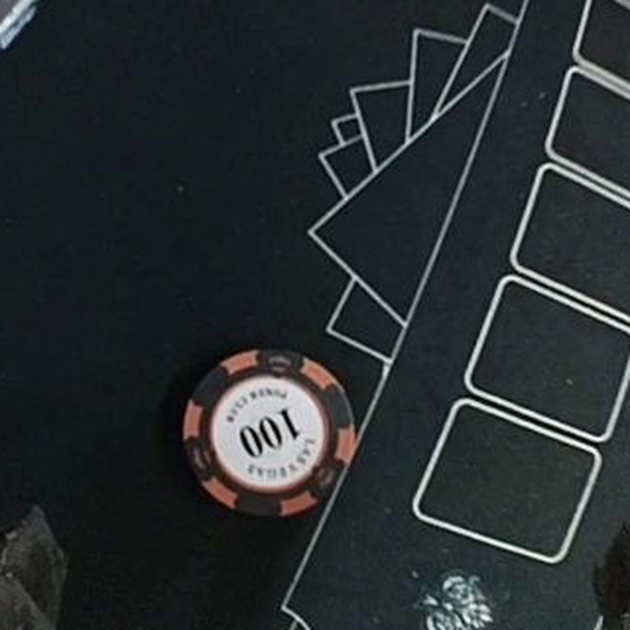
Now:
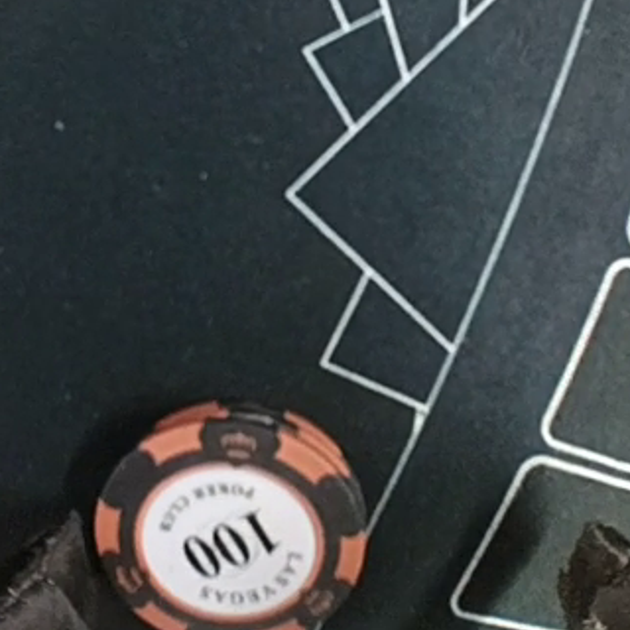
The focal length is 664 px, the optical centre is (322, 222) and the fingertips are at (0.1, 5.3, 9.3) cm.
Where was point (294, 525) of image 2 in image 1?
[310, 418]
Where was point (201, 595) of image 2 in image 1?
[248, 471]
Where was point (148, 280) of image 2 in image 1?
[225, 277]
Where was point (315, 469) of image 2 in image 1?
[325, 380]
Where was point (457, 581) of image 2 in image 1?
[416, 489]
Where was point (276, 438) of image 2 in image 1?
[301, 359]
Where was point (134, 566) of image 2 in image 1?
[207, 447]
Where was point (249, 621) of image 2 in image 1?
[278, 491]
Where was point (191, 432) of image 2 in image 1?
[251, 355]
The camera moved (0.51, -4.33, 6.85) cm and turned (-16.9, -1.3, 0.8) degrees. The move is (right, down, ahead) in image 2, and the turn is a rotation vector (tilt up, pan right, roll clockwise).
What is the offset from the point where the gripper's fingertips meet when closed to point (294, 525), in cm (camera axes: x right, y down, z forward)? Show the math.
In image 1: (310, 418)
Lens distortion: large, but it mostly cancels out here
With the camera's turn undone = (310, 418) rotated by (16.9, 1.3, -0.8) degrees = (327, 217)
Parallax in y = 217 − 525 = -308 px
Pixels from centre = 217 − 222 = -5 px
Depth = (focal length × move down − pixels from centre × move ahead) / parallax = (664 × (-4.33) − (-5) × 6.85) / (-308) = (-2875.12 − (-34.25)) / (-308) = -2840.87 / (-308) = 9.2 cm
Right of the camera ≈ -0.4 cm
Down from the camera ≈ 4.5 cm
Offset = (right, down, depth) − fingertips = (-0.4, 4.5, 9.2) − (0.1, 5.3, 9.3) = (-0.5, -0.8, -0.1) cm
Between the fingers? yes
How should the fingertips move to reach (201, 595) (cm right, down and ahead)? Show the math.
In image 1: (248, 471)
Lens distortion: too large to triangulate
Depth by eye ≈ 8.8 cm
Right of the camera ≈ -1.8 cm
Down from the camera ≈ 5.6 cm
Offset = (right, down, depth) − fingertips = (-1.8, 5.6, 8.8) − (0.1, 5.3, 9.3) = (-1.9, 0.3, -0.5) cm
Between the fingers? yes
